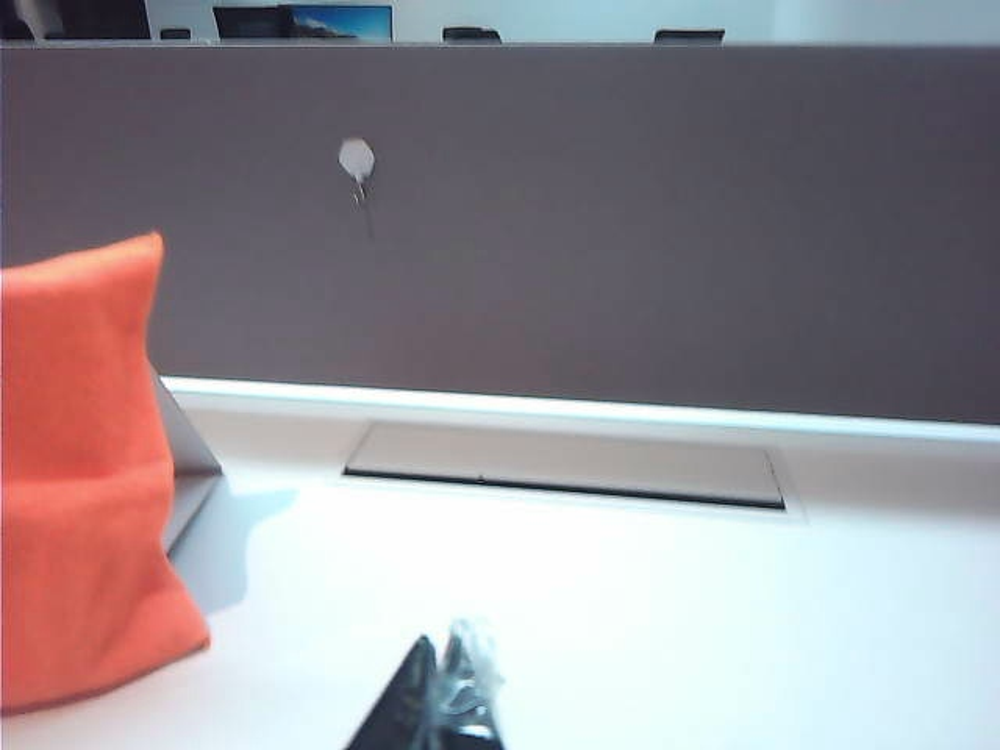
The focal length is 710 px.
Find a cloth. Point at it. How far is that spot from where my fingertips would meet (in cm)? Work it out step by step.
Where the fingertips would meet: pixel (442, 649), depth ≈ 9.6 cm
Cloth: pixel (78, 486), depth ≈ 39.6 cm
Ahead = object depth − fingertip depth = 39.6 − 9.6 = 30.0 cm
Right of the fingertips ≈ -23.0 cm
Down from the fingertips ≈ 2.6 cm
Straight-line distance = √(ahead² + right² + down²) = √(30.0² + (-23.0)² + 2.6²) = 37.9 cm
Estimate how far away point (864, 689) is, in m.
0.407
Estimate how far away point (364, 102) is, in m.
0.597
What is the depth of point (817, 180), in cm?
57.8
